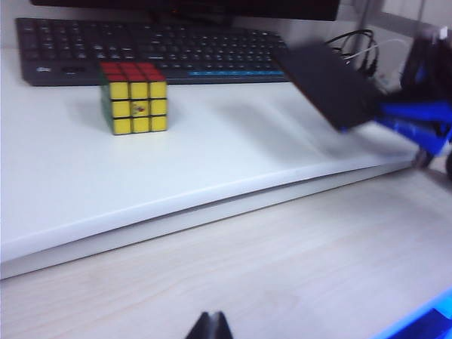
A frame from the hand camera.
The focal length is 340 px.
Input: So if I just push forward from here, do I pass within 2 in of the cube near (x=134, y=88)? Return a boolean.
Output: false
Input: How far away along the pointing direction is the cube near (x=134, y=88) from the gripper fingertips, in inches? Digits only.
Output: 10.9
